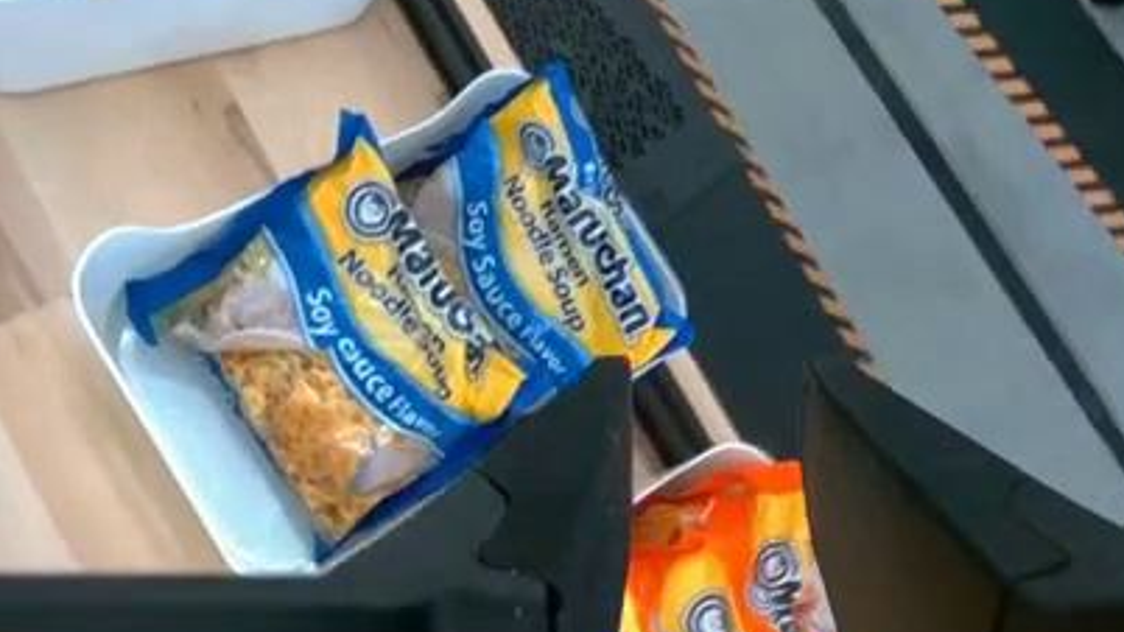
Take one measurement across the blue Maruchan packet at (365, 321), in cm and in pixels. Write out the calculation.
Real size ≈ 9.2 cm
Endpoints: (243, 418), (437, 266)
Size in the image = sqrt((437 - 243)^2 + (418 - 266)^2) = 246 px
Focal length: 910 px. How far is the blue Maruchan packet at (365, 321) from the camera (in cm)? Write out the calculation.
Distance = focal length * real size / size in the image = 910 * 9.2 / 246 = 34.0 cm
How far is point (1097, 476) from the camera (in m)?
1.782
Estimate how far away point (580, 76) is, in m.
0.838
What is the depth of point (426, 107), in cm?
45.0
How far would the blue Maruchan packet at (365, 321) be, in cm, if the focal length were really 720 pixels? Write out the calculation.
Distance = focal length * real size / size in the image = 720 * 9.2 / 246 = 26.9 cm
